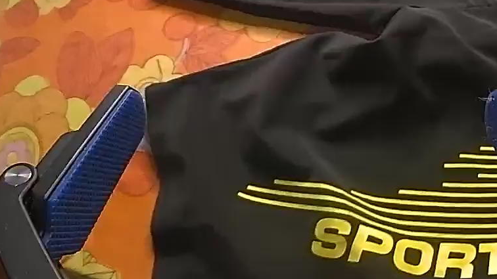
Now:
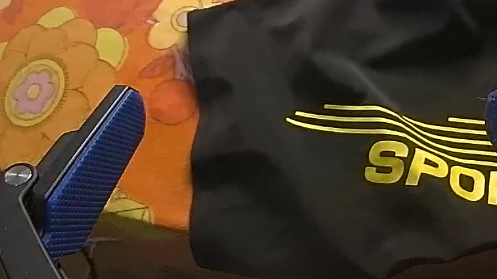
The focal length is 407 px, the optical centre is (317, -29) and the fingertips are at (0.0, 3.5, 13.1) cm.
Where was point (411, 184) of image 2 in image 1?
[353, 261]
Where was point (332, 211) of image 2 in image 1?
out of view
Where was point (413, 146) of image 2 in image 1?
[357, 223]
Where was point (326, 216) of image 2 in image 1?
out of view
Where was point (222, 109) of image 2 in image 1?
[178, 184]
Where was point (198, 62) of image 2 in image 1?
[156, 137]
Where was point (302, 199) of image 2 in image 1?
[252, 271]
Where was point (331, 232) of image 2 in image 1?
out of view
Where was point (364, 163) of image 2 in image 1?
[311, 238]
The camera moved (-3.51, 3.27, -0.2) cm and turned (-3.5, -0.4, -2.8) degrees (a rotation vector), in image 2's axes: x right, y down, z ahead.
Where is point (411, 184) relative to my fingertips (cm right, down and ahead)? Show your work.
Match in image 1: (353, 261)
Lens distortion: too large to triangulate
Estimated depth: about 18.5 cm
Right of the camera: about 4.9 cm
Down from the camera: about 11.0 cm
Offset = (right, down, depth) - fingertips = (4.9, 11.0, 18.5) - (0.0, 3.5, 13.1) = (4.9, 7.5, 5.4) cm
If I closed now, would that point be between the fingertips? no
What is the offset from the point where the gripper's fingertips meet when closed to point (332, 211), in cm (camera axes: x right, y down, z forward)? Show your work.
Match in image 1: out of view, so can't triangulate
Estimated depth: about 18.4 cm
Right of the camera: about 0.8 cm
Down from the camera: about 12.5 cm
Offset = (right, down, depth) - fingertips = (0.8, 12.5, 18.4) - (0.0, 3.5, 13.1) = (0.8, 9.0, 5.3) cm
If I closed now, would that point be between the fingertips? no
